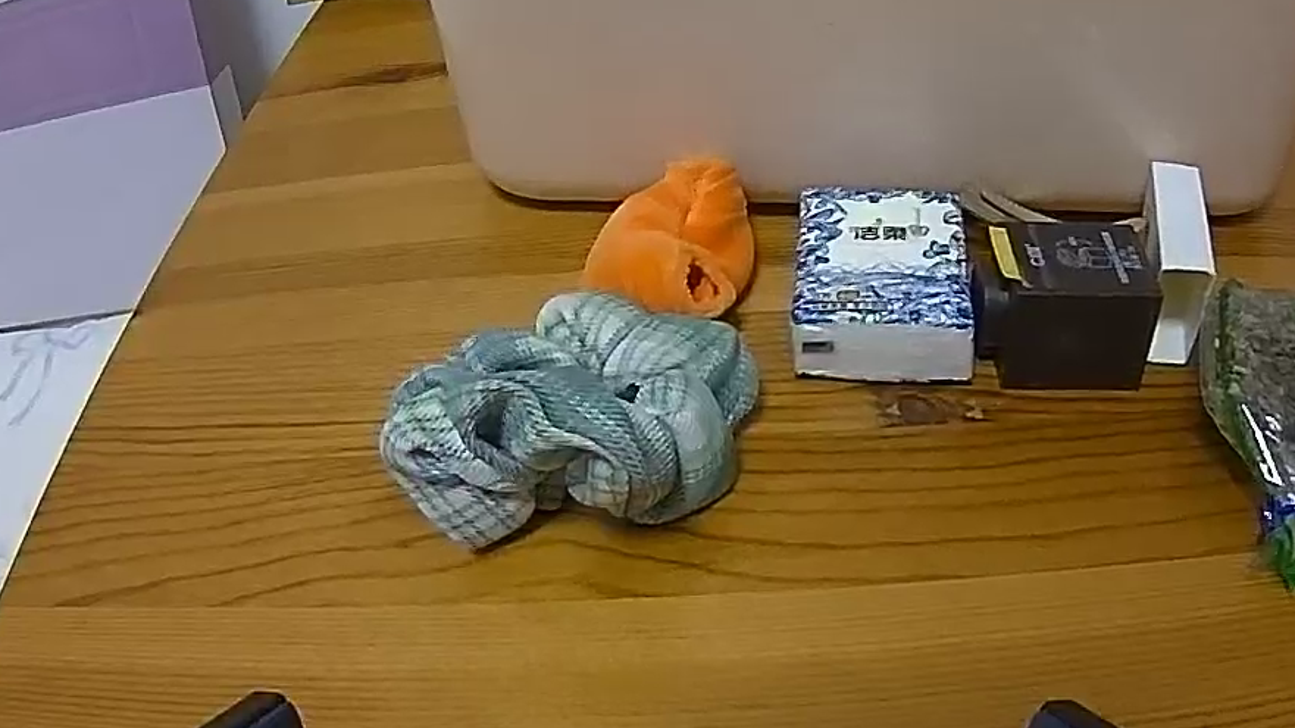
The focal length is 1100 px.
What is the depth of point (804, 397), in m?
0.284
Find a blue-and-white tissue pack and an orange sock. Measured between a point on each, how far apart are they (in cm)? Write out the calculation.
Blue-and-white tissue pack: pixel (882, 256), depth ~ 28.8 cm
Orange sock: pixel (678, 243), depth ~ 29.2 cm
Offset across the image ~ 5.5 cm
Depth offset = 29.2 - 28.8 = 0.4 cm
Distance = sqrt(offset across the image**2 + depth offset**2) = sqrt(5.5**2 + 0.4**2) = 5.5 cm
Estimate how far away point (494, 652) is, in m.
0.234
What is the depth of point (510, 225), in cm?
35.3
